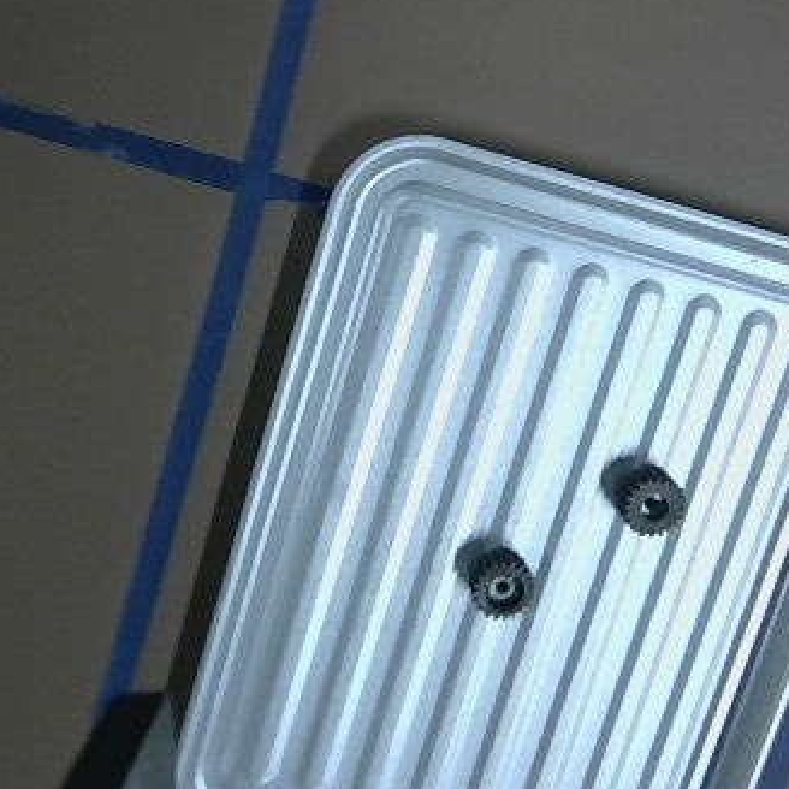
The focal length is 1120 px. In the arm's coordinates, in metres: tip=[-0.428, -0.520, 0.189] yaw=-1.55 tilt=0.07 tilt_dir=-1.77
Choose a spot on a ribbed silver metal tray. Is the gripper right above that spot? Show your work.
Ribbed silver metal tray: pixel (419, 335)
Spot straight below the gripper: (413, 404)
Gap right in the picture ≈ 0.002 m
Gap up in the picture ≈ 0.023 m
Picture right, in the arm's axes = (cos(yaw), sin(yaw)) = (cos(-1.55), sin(-1.55)) = (0.021, -1.000)
Picture up, in the arm's axes = (-sin(yaw), cos(yaw)) = (1.000, 0.021)
Move = gap right × picture right + gap up × picture up = 0.002 × (0.021, -1.000) + 0.023 × (1.000, 0.021) = (0.023, -0.002) m
Target = tip + move = (-0.428, -0.520) + (0.023, -0.002) = (-0.405, -0.522) m
Distance to move = √(0.023² + (-0.002)²) = 0.023 m
Lined up (within 0.02 m)? 0.023 ≥ 0.02, so no
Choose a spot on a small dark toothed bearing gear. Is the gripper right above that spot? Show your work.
Small dark toothed bearing gear: pixel (499, 583)
Spot straight below the gripper: (413, 404)
Gap right in the picture ≈ 0.028 m
Gap up in the picture ≈ -0.064 m
Picture right, in the arm's axes = (cos(yaw), sin(yaw)) = (cos(-1.55), sin(-1.55)) = (0.021, -1.000)
Picture up, in the arm's axes = (-sin(yaw), cos(yaw)) = (1.000, 0.021)
Move = gap right × picture right + gap up × picture up = 0.028 × (0.021, -1.000) + (-0.064) × (1.000, 0.021) = (-0.063, -0.029) m
Target = tip + move = (-0.428, -0.520) + (-0.063, -0.029) = (-0.491, -0.549) m
Distance to move = √((-0.063)² + (-0.029)²) = 0.069 m
Lined up (within 0.02 m)? 0.069 ≥ 0.02, so no
